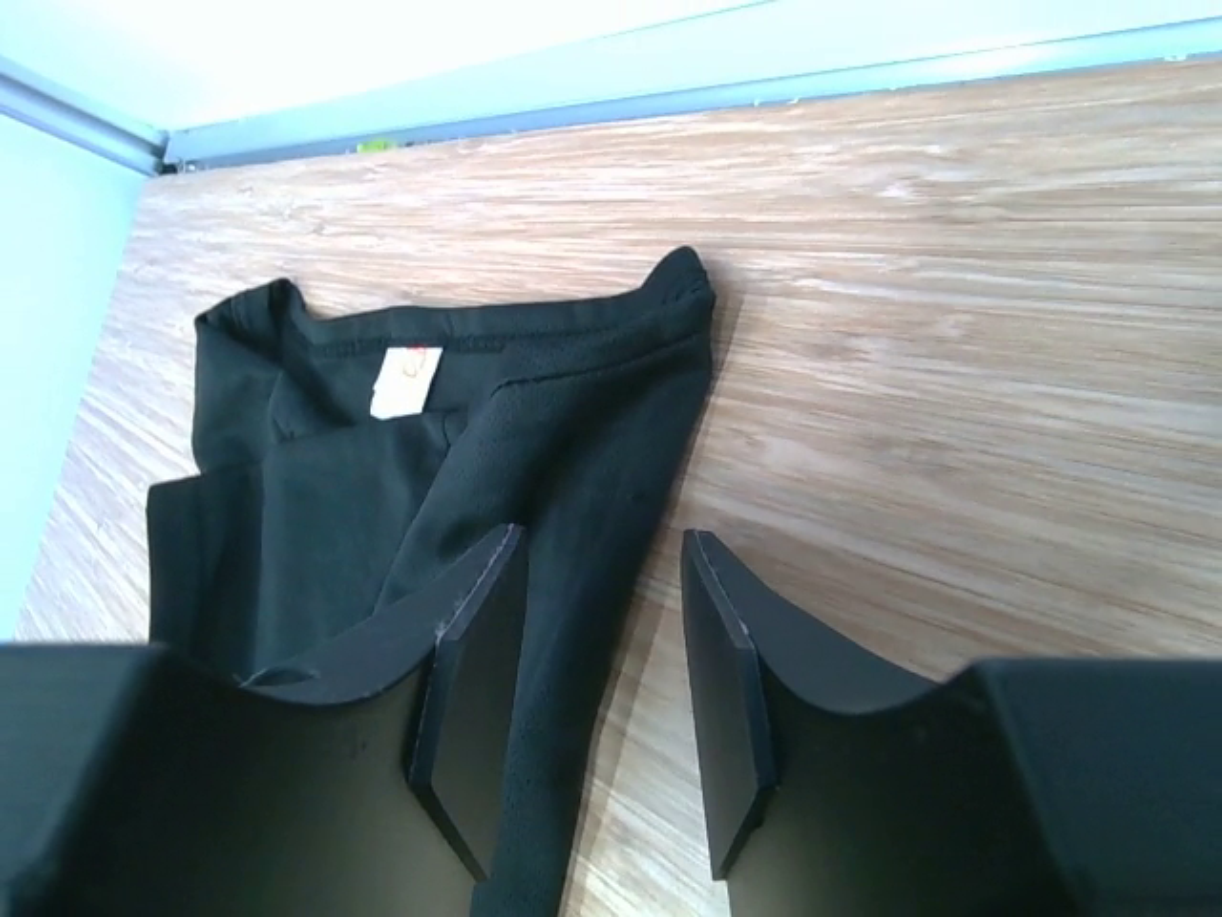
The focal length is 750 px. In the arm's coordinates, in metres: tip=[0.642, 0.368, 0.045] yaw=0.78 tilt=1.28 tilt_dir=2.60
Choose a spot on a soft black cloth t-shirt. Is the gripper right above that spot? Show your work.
Soft black cloth t-shirt: at (325, 511)
Going straight down, the gripper lands at: (632, 555)
Error right in the picture ≈ -0.122 m
Error up in the picture ≈ 0.028 m
Picture right, in the arm's axes = (cos(yaw), sin(yaw)) = (cos(0.78), sin(0.78)) = (0.711, 0.703)
Picture up, in the arm's axes = (-sin(yaw), cos(yaw)) = (-0.703, 0.711)
Move = error right × picture right + error up × picture up = -0.122 × (0.711, 0.703) + 0.028 × (-0.703, 0.711) = (-0.106, -0.066) m
Target = tip + move = (0.642, 0.368) + (-0.106, -0.066) = (0.536, 0.302) m
Length of the move = √((-0.106)² + (-0.066)²) = 0.125 m
Lined up (within 0.02 m)? 0.125 ≥ 0.02, so no
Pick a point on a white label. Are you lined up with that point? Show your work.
White label: at (409, 367)
Going straight down, the gripper lands at: (632, 555)
Error right in the picture ≈ -0.084 m
Error up in the picture ≈ 0.066 m
Picture right, in the arm's axes = (cos(yaw), sin(yaw)) = (cos(0.78), sin(0.78)) = (0.711, 0.703)
Picture up, in the arm's axes = (-sin(yaw), cos(yaw)) = (-0.703, 0.711)
Move = error right × picture right + error up × picture up = -0.084 × (0.711, 0.703) + 0.066 × (-0.703, 0.711) = (-0.106, -0.012) m
Target = tip + move = (0.642, 0.368) + (-0.106, -0.012) = (0.536, 0.356) m
Length of the move = √((-0.106)² + (-0.012)²) = 0.107 m
Lined up (within 0.02 m)? 0.107 ≥ 0.02, so no
